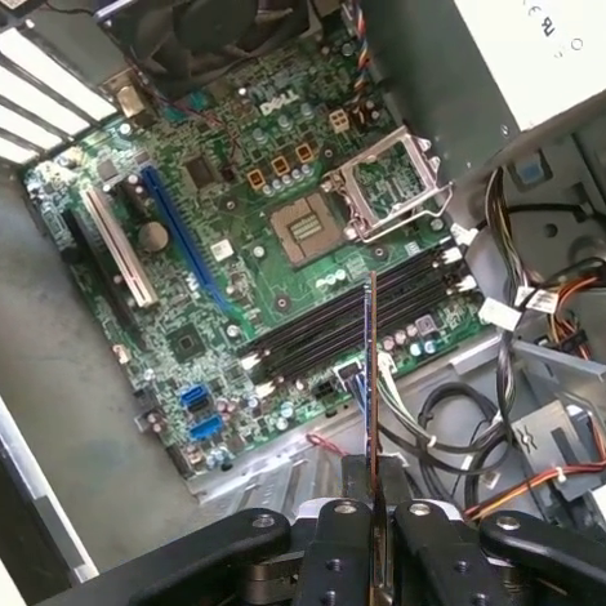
Does a 80 millimetres opening suffice to grasp the processor chip at pixel <307, 231> across its width? True or false?
Answer:
True.
